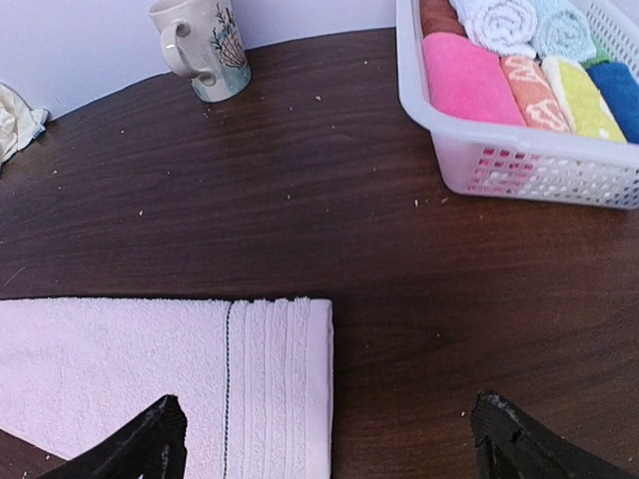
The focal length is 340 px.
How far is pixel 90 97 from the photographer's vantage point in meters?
0.482

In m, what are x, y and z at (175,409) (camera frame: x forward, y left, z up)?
(0.087, 0.046, -0.053)

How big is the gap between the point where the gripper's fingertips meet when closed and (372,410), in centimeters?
11.7

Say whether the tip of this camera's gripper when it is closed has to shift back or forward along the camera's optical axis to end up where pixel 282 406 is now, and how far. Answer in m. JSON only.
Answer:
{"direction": "forward", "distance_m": 0.104}

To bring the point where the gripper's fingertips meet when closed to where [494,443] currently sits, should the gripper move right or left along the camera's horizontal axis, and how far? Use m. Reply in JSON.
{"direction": "right", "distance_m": 0.048}

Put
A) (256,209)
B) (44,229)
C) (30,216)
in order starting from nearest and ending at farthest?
(256,209), (44,229), (30,216)

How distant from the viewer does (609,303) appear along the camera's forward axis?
0.622ft

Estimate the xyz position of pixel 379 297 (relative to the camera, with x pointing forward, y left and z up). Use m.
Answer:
(0.229, -0.038, -0.042)

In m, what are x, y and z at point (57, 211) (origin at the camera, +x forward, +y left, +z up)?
(0.349, 0.351, 0.035)

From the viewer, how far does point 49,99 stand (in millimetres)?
467

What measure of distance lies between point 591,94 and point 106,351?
45.9 centimetres

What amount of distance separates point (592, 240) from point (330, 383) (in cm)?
23.2

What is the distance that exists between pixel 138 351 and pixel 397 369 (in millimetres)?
195

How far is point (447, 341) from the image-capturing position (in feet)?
0.674

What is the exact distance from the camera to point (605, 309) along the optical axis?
188mm

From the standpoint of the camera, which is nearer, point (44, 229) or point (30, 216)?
point (44, 229)

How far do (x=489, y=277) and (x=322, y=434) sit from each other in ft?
0.507

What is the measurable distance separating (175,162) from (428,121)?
0.281 m

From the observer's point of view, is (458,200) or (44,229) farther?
(44,229)

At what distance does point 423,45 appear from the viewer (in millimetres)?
252

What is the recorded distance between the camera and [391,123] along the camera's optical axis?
312 millimetres

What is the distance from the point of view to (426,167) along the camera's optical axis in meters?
0.278

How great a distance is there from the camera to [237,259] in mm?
264

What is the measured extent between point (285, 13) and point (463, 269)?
407mm

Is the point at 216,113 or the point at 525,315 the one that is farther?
the point at 216,113

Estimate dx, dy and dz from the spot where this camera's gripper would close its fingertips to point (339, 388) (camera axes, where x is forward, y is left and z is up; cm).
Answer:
(11.1, -0.8, -4.3)

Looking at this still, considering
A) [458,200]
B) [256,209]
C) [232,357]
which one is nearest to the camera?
[232,357]
